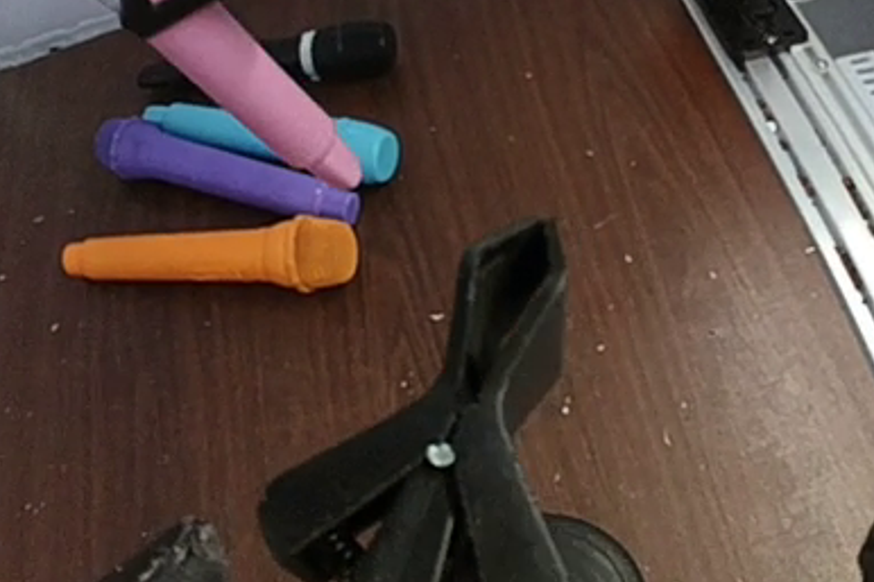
Q: Swinging the camera right or left: which one points it more away from the orange microphone?
A: right
Q: If this image is rotated 90 degrees clockwise, would the orange microphone end up above or below the gripper?
A: above
